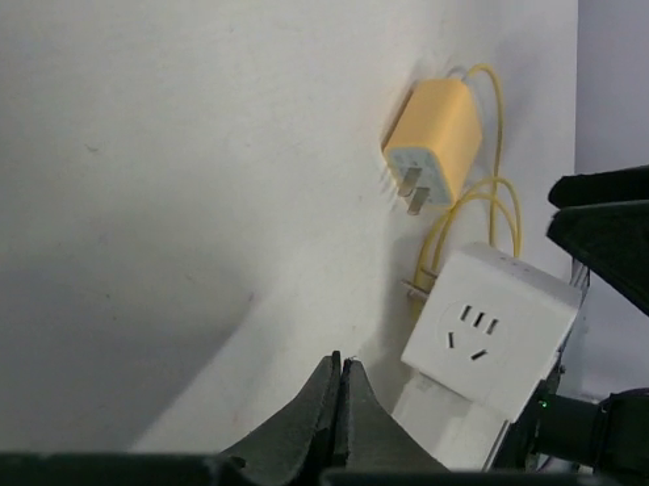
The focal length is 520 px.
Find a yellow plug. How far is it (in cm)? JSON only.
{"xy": [432, 146], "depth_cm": 21.7}
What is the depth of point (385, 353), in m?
0.259
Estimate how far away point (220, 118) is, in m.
0.152
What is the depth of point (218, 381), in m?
0.167
